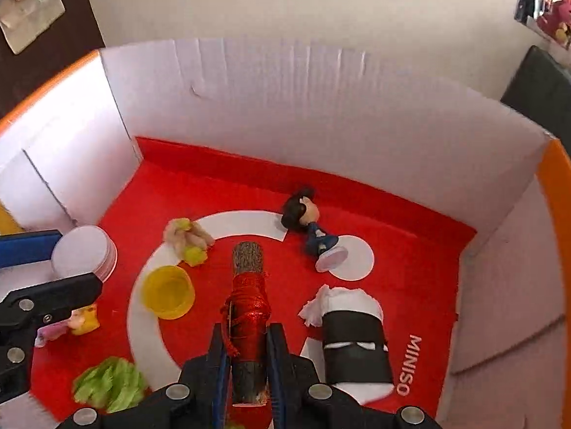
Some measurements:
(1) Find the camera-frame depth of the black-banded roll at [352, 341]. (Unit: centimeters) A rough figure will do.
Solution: 12 cm.
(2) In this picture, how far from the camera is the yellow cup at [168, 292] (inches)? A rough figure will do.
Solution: 7 in.
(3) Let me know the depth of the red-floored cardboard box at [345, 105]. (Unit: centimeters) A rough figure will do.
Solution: 12 cm.
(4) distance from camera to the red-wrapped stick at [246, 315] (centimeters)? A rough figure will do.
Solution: 12 cm.
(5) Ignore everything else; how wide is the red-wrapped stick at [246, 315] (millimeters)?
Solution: 17 mm.
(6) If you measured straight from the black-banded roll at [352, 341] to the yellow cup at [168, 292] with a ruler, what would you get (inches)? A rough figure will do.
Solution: 4 in.
